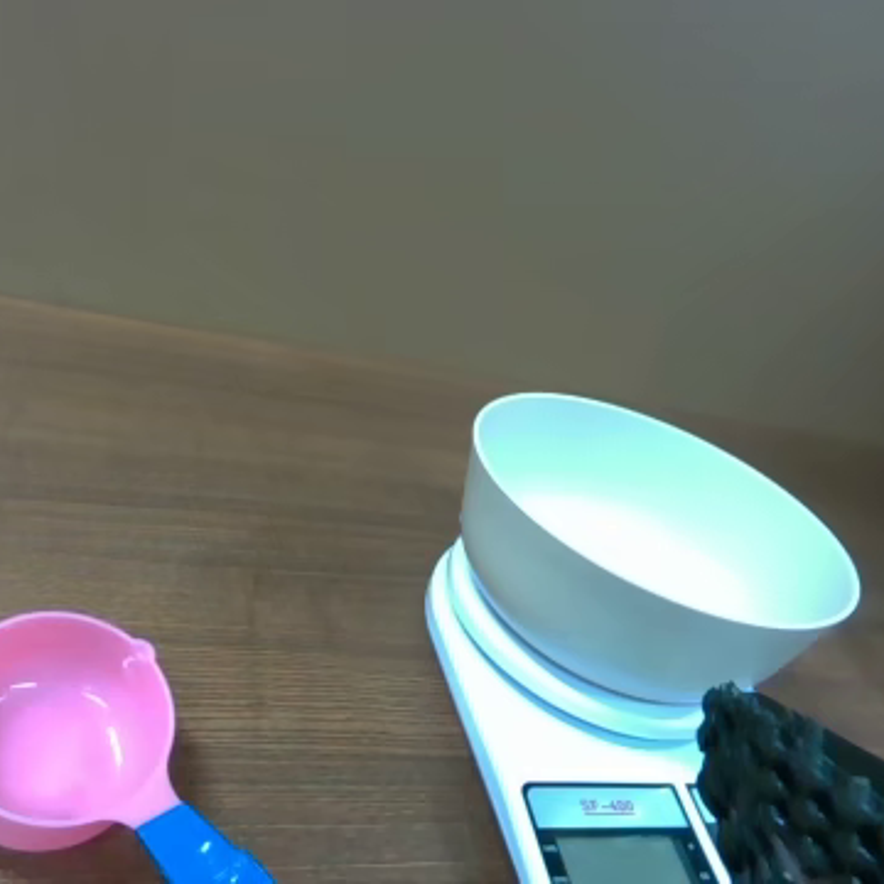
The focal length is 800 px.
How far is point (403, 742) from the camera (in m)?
0.318
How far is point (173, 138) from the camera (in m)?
0.542
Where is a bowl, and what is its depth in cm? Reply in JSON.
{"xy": [659, 566], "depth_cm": 39.7}
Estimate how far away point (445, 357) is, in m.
0.667
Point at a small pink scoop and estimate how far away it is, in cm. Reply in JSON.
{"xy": [60, 691], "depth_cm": 27.8}
